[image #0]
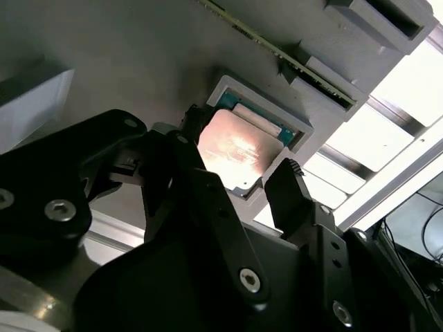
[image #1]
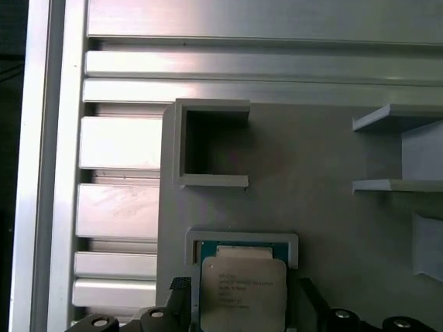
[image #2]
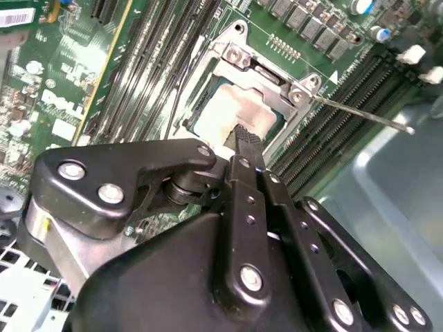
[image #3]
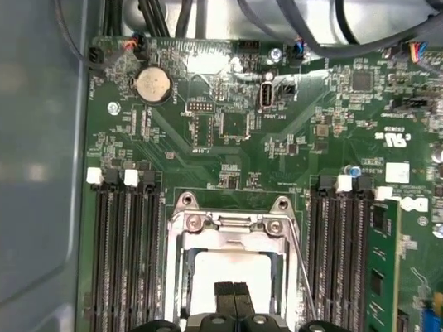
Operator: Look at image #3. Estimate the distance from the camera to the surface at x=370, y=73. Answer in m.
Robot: 0.194 metres
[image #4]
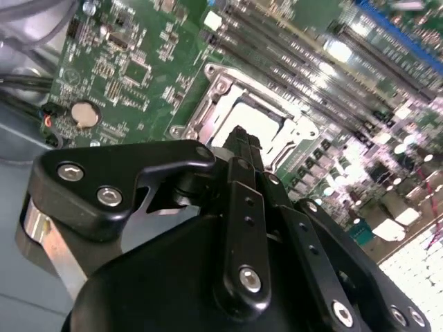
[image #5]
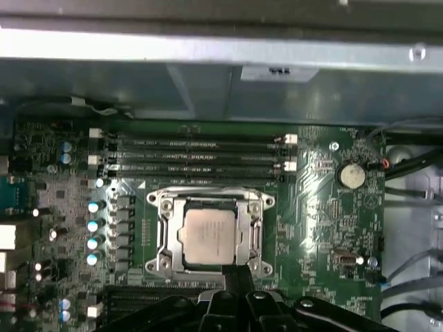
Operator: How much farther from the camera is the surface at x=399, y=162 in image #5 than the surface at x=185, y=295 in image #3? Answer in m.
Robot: 0.047 metres
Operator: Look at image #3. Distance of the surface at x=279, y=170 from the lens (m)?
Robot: 0.194 metres
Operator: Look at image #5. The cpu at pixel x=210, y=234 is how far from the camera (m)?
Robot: 0.214 metres
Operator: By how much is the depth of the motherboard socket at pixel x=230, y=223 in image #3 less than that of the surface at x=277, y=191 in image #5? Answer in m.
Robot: 0.036 metres
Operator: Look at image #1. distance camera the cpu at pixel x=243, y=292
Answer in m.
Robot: 0.153 metres
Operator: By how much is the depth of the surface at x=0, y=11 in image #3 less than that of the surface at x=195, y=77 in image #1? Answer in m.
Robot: 0.066 metres
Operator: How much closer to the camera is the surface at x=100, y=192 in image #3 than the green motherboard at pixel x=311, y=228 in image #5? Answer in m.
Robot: 0.039 metres
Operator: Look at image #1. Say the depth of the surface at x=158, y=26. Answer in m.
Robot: 0.184 metres
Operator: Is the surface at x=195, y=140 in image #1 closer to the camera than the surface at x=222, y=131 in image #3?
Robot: Yes
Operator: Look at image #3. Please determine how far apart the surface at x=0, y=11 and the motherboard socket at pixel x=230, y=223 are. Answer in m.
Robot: 0.143 metres
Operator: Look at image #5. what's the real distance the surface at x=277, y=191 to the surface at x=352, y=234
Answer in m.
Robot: 0.072 metres
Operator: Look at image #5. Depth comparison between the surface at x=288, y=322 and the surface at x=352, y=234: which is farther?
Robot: The surface at x=352, y=234
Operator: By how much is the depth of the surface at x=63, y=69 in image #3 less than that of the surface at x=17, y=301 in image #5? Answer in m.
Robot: 0.040 metres
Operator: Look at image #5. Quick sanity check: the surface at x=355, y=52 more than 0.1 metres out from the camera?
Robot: No
